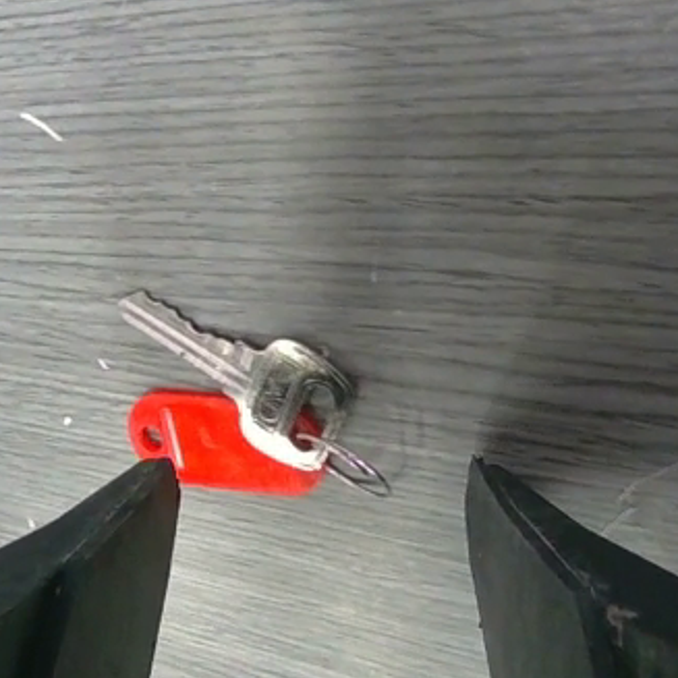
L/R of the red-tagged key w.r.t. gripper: left
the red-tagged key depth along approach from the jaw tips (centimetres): 2.0
